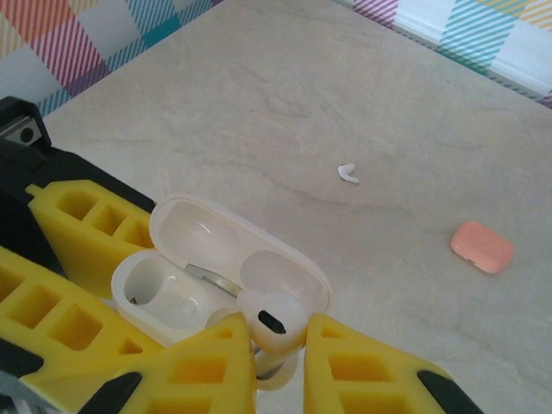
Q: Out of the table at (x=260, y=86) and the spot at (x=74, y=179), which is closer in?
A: The spot at (x=74, y=179), it seems.
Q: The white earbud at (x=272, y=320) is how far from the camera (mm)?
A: That's 84 mm.
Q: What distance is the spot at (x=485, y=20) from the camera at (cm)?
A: Around 47.7 cm.
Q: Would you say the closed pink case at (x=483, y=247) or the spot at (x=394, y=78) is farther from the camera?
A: My answer is the spot at (x=394, y=78).
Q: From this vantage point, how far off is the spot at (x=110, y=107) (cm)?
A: It's roughly 54.8 cm from the lens.
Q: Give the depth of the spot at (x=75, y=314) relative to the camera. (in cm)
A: About 9.5 cm from the camera.
